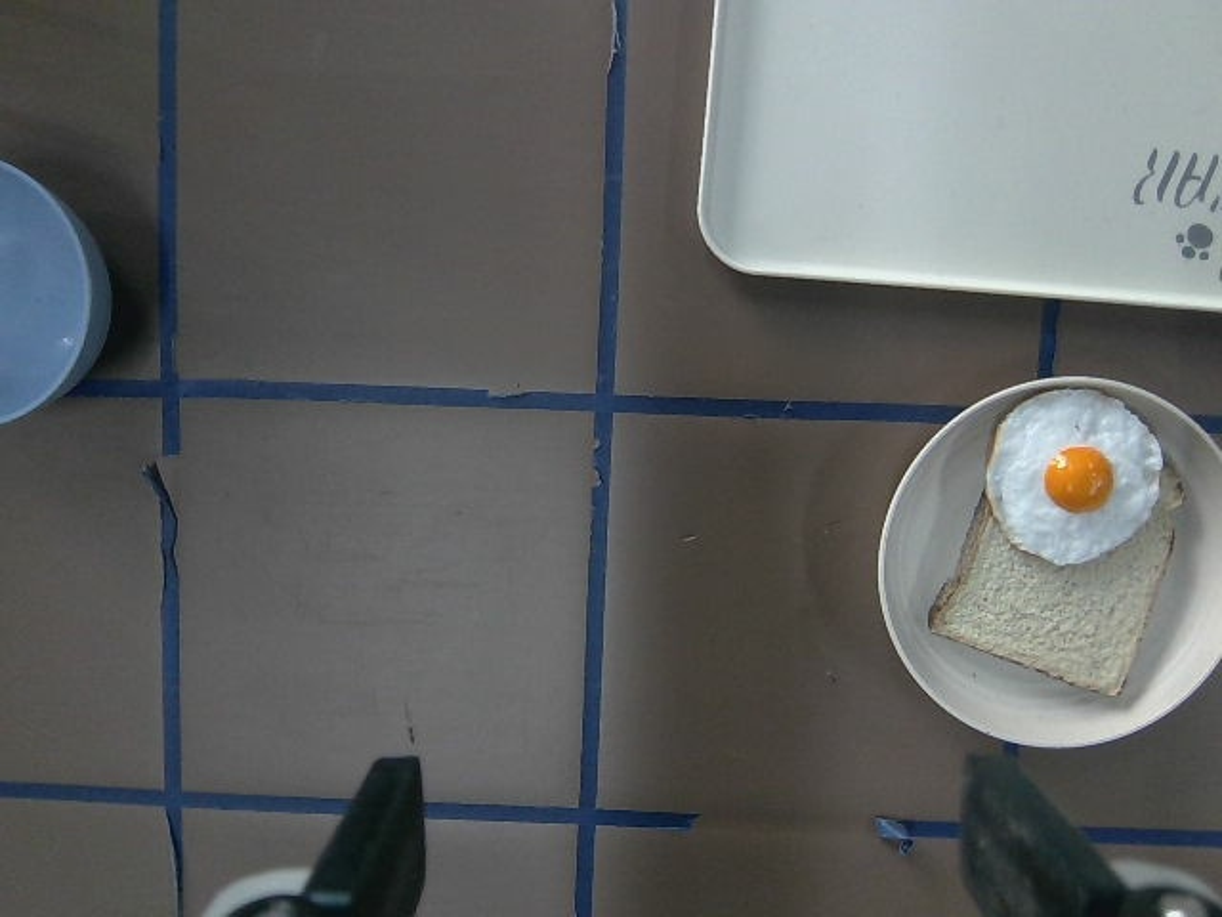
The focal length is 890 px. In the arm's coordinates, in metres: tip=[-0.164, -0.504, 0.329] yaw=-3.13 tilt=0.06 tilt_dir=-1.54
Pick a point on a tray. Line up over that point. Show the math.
Tray: at (995, 148)
Spot straight below the gripper: (645, 534)
Gap right in the image ≈ 0.192 m
Gap up in the image ≈ 0.205 m
Image right, in the arm's axes = (cos(yaw), sin(yaw)) = (cos(-3.13), sin(-3.13)) = (-1.000, -0.012)
Image up, in the arm's axes = (-sin(yaw), cos(yaw)) = (0.012, -1.000)
Move = gap right × image right + gap up × image up = 0.192 × (-1.000, -0.012) + 0.205 × (0.012, -1.000) = (-0.190, -0.207) m
New position = tip + move = (-0.164, -0.504) + (-0.190, -0.207) = (-0.354, -0.711) m
Distance to move = √((-0.190)² + (-0.207)²) = 0.281 m
Lined up already (within 0.02 m)? 0.281 ≥ 0.02, so no
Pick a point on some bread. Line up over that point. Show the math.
Bread: at (1066, 621)
Spot straight below the gripper: (645, 534)
Gap right in the image ≈ 0.225 m
Gap up in the image ≈ -0.050 m
Image right, in the arm's axes = (cos(yaw), sin(yaw)) = (cos(-3.13), sin(-3.13)) = (-1.000, -0.012)
Image up, in the arm's axes = (-sin(yaw), cos(yaw)) = (0.012, -1.000)
Move = gap right × image right + gap up × image up = 0.225 × (-1.000, -0.012) + (-0.050) × (0.012, -1.000) = (-0.226, 0.047) m
New position = tip + move = (-0.164, -0.504) + (-0.226, 0.047) = (-0.390, -0.457) m
Distance to move = √((-0.226)² + 0.047²) = 0.231 m
Lined up already (within 0.02 m)? 0.231 ≥ 0.02, so no
